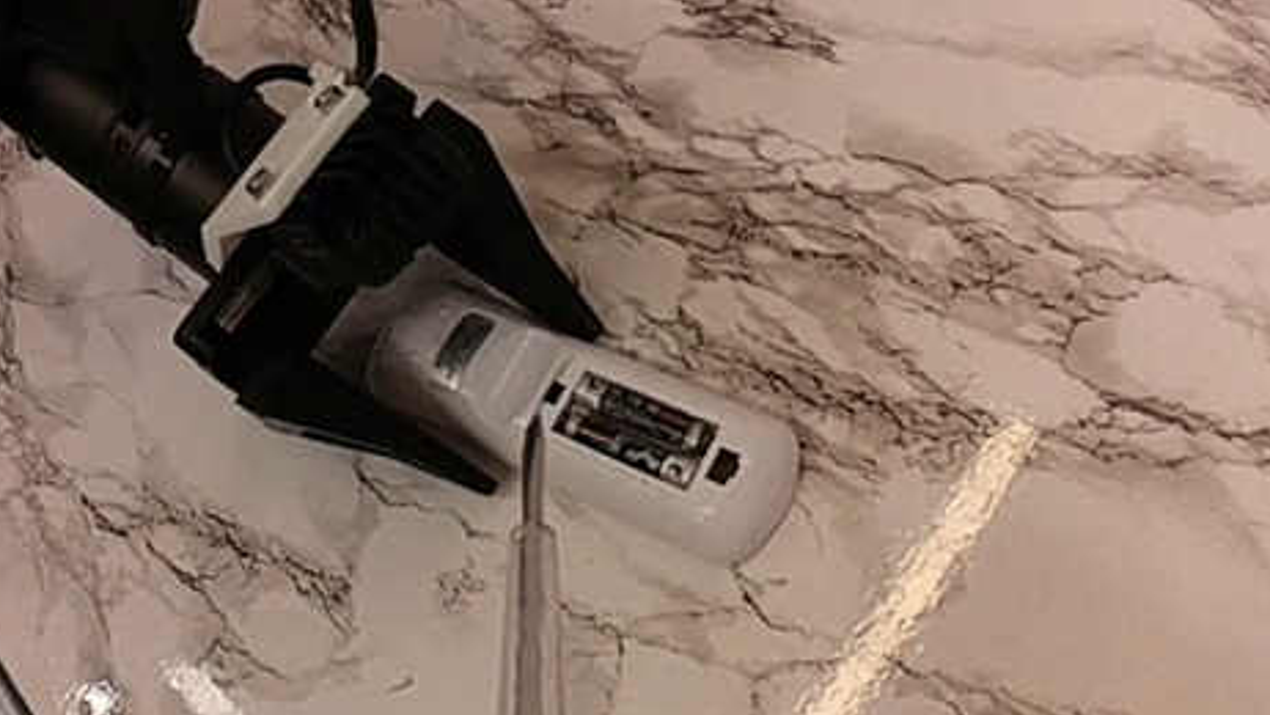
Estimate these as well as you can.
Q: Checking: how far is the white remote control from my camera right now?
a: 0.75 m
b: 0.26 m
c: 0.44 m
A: b
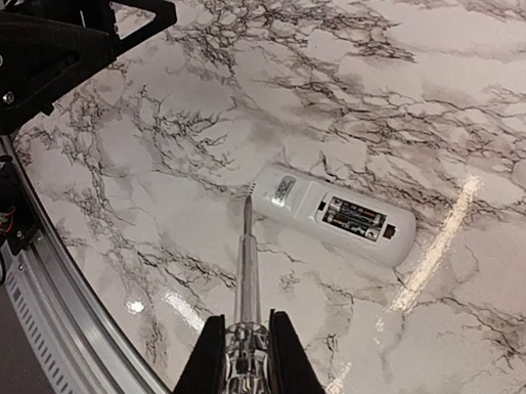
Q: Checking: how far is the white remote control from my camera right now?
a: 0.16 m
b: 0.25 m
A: b
